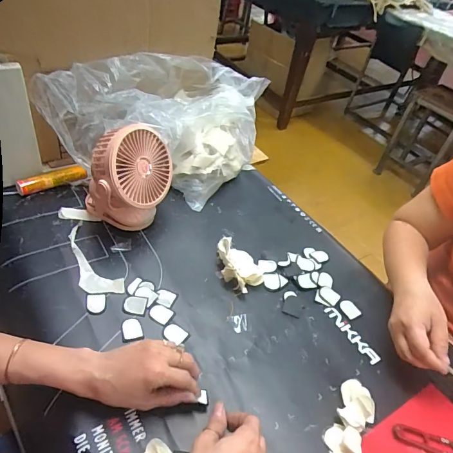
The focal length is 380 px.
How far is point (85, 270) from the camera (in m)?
0.589
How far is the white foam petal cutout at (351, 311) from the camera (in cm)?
59.9
